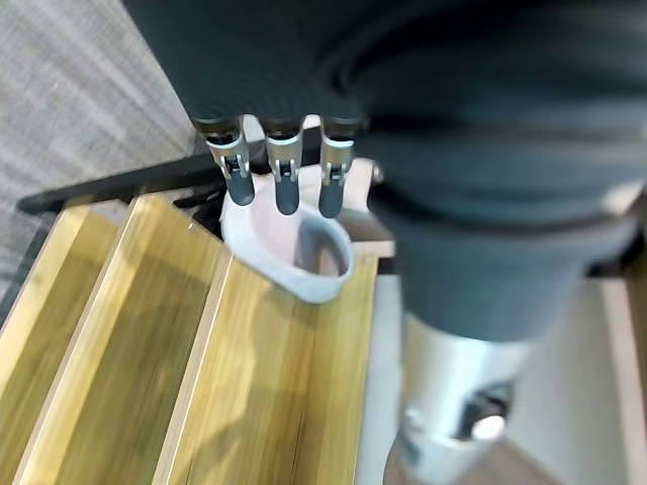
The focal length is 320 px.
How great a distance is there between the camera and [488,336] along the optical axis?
3.58 inches

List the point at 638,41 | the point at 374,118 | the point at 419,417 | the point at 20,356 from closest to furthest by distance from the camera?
the point at 638,41 < the point at 374,118 < the point at 419,417 < the point at 20,356

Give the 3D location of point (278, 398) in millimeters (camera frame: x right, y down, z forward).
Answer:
(-60, 158, 358)

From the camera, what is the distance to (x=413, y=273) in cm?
8.4

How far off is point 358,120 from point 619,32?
4.7 cm

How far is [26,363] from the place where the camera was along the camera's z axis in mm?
412

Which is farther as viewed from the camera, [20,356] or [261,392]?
[20,356]

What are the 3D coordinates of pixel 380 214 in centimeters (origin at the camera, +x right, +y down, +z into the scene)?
(1.2, -1.1, 7.5)

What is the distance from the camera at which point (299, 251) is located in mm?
348

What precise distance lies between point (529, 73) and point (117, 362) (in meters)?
0.435

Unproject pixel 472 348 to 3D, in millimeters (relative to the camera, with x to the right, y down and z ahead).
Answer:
(44, 27, 96)

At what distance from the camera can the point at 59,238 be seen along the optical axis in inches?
17.64

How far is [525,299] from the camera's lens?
0.250 ft

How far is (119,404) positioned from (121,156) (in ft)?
1.584

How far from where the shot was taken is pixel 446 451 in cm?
14.0

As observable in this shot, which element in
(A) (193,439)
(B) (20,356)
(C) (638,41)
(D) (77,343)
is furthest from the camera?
(B) (20,356)

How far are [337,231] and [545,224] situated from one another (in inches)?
12.02

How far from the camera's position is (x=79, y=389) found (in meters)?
0.321

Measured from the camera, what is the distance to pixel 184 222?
0.428 meters

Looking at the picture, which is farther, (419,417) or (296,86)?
(419,417)

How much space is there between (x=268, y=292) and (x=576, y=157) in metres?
0.310

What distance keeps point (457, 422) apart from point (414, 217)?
98 millimetres

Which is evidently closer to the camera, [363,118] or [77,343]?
[363,118]
